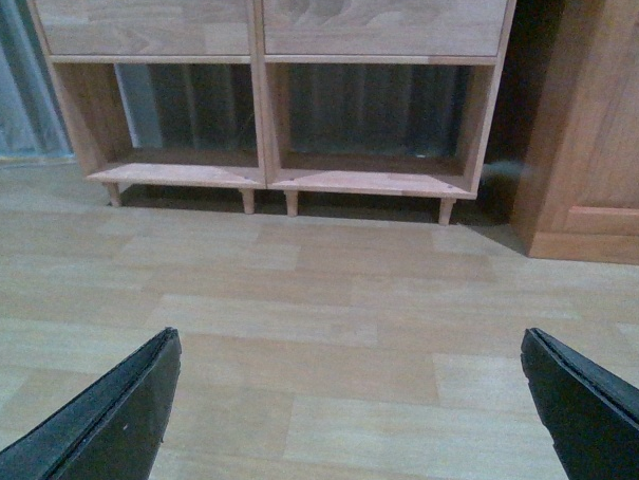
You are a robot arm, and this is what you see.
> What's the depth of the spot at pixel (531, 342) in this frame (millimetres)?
98 mm
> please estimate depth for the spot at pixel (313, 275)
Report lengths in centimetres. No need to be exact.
101 cm
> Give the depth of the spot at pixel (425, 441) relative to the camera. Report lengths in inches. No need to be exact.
25 in
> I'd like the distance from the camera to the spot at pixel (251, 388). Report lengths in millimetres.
729 mm
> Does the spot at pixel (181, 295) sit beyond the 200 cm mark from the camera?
no
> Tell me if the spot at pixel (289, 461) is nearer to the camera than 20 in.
no
